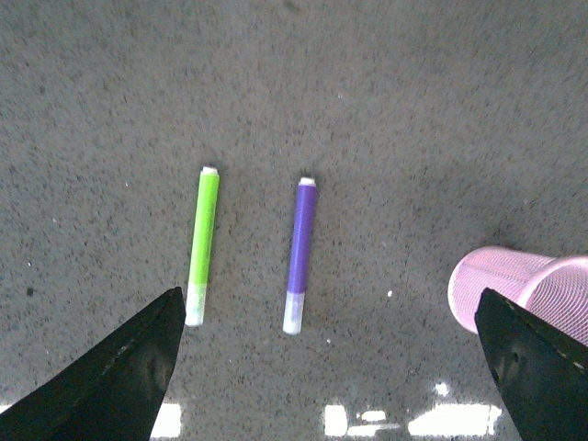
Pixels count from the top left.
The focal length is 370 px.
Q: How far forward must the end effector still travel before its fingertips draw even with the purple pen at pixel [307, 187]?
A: 20.2 cm
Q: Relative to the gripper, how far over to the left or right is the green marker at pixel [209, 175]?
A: left by 7.7 cm
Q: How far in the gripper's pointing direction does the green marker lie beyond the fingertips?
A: 20.1 cm
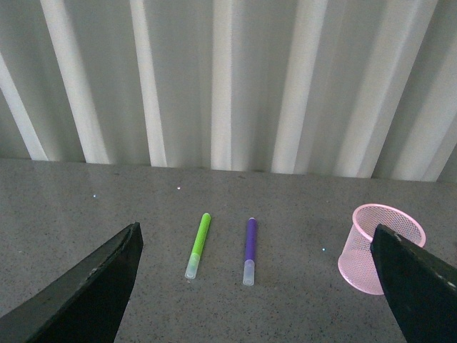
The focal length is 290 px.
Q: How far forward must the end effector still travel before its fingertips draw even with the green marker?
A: 22.0 cm
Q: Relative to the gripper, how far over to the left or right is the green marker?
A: left by 6.0 cm
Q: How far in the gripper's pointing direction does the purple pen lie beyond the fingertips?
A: 30.0 cm
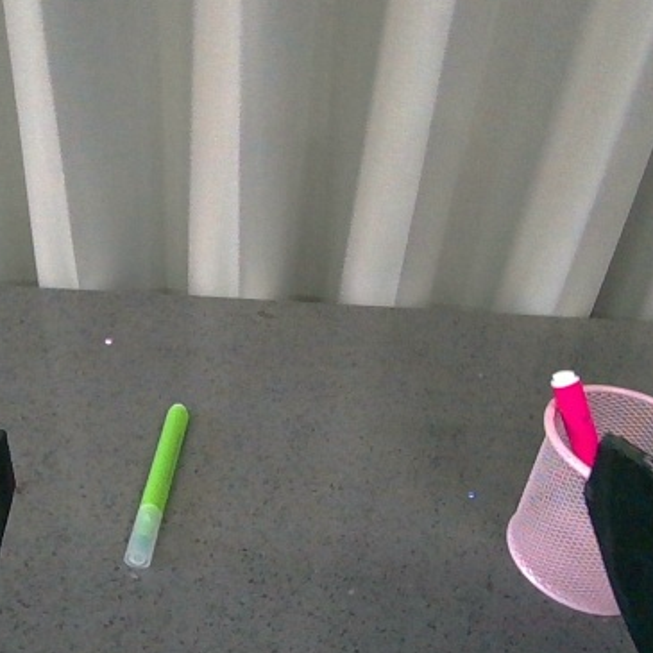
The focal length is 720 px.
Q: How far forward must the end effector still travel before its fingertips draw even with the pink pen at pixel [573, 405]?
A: 20.3 cm
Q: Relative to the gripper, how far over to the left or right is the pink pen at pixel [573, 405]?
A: right by 16.2 cm
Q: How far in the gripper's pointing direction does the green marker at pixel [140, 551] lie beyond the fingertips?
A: 21.4 cm
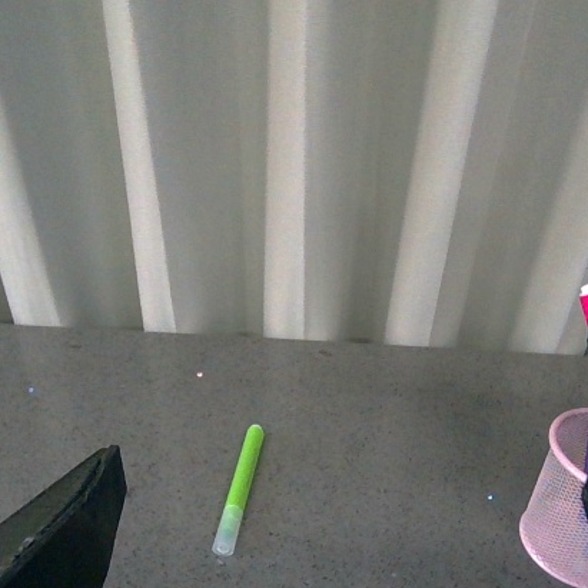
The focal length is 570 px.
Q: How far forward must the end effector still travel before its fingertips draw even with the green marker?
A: 22.6 cm
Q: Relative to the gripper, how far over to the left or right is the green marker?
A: left by 5.9 cm
